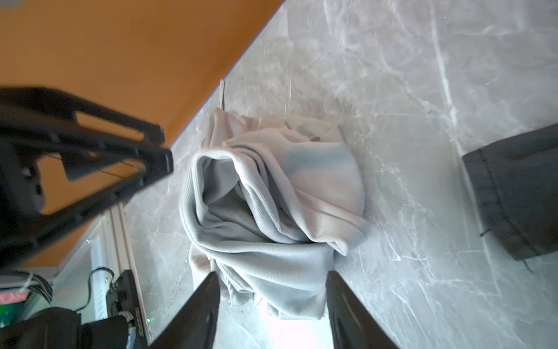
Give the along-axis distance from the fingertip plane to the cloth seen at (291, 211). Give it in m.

0.067 m

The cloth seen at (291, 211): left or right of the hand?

right

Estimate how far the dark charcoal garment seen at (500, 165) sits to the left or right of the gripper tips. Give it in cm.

right: 19.2 cm

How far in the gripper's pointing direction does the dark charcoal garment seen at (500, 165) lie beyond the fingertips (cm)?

8.3 cm

